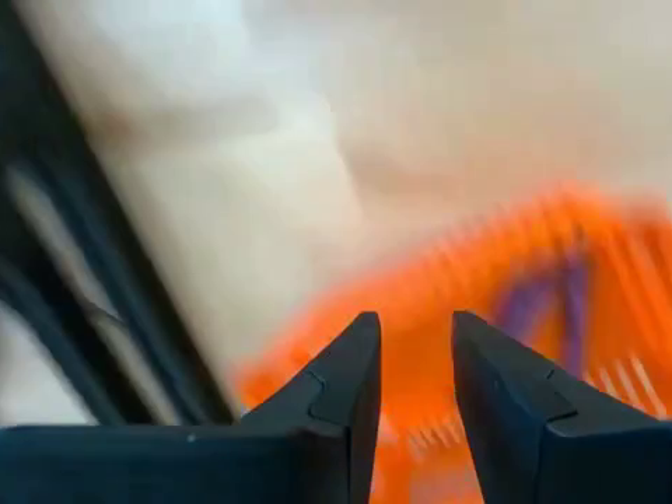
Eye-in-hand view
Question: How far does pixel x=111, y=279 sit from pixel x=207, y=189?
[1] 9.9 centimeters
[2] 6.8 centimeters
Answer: 2

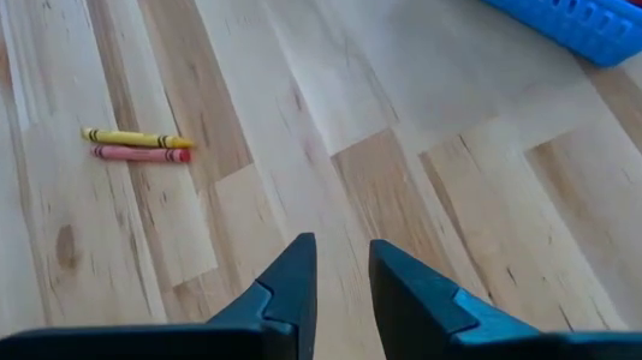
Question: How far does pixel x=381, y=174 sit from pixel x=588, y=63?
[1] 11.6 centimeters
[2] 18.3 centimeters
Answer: 1

